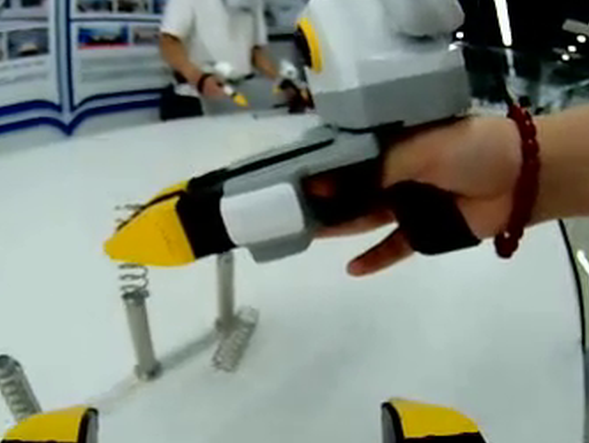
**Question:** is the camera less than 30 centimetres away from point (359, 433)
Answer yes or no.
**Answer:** yes

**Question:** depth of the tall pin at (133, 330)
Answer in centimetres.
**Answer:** 18.5 centimetres

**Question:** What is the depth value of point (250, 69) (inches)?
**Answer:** 58.6 inches

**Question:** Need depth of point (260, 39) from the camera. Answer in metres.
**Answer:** 1.508 metres

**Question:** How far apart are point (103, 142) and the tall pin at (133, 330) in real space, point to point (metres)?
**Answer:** 0.855 metres

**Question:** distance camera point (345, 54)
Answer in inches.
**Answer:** 5.3 inches

